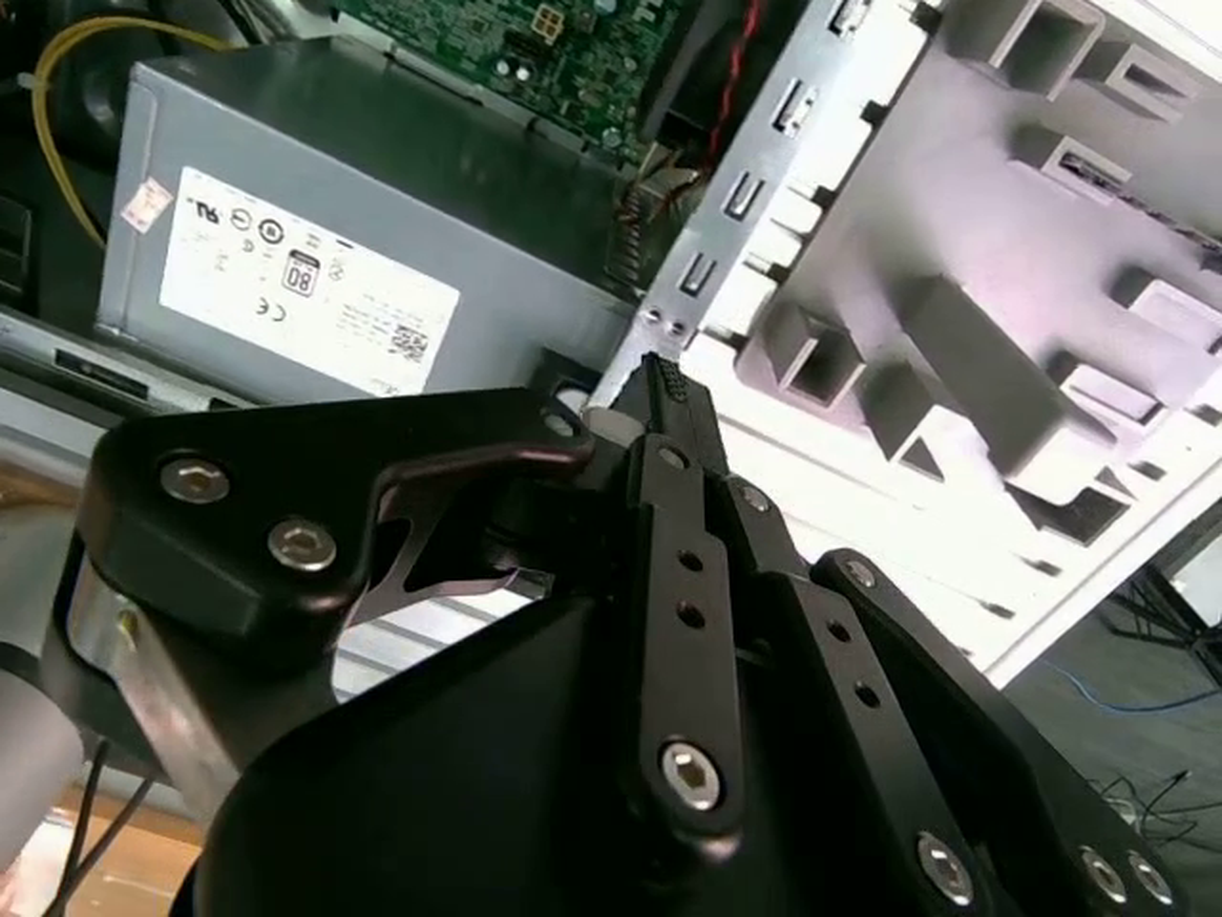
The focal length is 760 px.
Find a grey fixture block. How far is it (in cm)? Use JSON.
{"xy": [1051, 447], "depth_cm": 24.1}
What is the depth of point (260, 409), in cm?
9.0
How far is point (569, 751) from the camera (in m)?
0.071
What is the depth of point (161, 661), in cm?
7.1
